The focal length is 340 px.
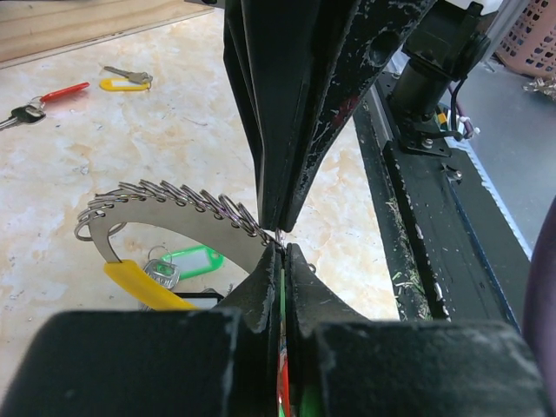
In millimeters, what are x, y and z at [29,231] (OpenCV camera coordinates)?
(-176, 16, 234)

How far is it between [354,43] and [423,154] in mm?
367

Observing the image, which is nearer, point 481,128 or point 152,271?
point 152,271

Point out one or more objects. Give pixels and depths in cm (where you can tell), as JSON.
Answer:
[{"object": "keyring", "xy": [165, 201]}, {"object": "black rail", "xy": [433, 226], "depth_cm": 33.9}]

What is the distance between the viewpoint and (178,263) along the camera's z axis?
24.5 centimetres

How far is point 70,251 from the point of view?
0.761 feet

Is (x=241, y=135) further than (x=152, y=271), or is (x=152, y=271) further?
(x=241, y=135)

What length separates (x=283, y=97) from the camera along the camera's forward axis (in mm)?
97

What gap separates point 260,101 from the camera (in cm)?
9.8

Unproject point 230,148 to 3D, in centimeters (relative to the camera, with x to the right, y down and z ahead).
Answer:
(-5.2, -6.2, 34.4)

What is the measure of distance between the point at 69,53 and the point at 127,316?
45.6cm

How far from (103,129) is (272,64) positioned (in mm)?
284

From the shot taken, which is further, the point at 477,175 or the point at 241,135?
the point at 477,175

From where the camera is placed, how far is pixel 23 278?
0.698 feet

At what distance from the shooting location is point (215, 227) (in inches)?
5.72

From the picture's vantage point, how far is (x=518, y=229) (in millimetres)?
363

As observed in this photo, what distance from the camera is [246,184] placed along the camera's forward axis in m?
0.32

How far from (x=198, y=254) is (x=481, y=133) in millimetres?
454
